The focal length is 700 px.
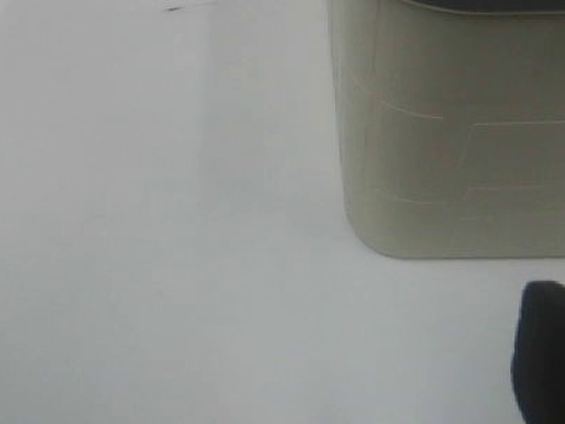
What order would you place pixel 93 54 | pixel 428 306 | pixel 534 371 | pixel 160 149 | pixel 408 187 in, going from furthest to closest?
pixel 93 54
pixel 160 149
pixel 428 306
pixel 408 187
pixel 534 371

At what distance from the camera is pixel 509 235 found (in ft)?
1.23

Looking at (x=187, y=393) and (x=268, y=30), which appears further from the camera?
(x=268, y=30)

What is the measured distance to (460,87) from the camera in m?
0.27

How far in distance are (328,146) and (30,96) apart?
0.699ft

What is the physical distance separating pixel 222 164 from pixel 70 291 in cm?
12.2

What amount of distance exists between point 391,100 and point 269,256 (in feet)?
0.49

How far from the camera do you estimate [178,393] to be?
0.36 m

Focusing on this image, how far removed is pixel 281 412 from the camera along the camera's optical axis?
1.180 ft

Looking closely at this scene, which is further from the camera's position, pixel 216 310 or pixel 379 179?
pixel 216 310

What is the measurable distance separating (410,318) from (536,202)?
0.09m

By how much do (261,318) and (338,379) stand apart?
0.170 feet

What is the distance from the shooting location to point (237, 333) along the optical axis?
15.06 inches

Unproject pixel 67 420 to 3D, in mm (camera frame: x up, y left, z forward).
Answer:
(-104, 107, 357)

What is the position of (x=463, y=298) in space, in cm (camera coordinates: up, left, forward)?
(-4.6, -9.8, 39.5)

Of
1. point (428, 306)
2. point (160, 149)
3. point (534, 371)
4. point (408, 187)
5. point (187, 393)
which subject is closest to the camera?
point (534, 371)

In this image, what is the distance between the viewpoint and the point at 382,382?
369 millimetres

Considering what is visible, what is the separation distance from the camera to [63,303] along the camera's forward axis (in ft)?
1.29

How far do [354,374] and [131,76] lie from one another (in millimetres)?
260

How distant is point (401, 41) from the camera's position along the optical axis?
26.0 centimetres

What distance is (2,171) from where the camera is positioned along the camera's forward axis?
44.4 cm

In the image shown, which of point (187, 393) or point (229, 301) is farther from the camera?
point (229, 301)

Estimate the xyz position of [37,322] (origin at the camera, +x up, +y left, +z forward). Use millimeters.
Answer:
(-60, 135, 386)
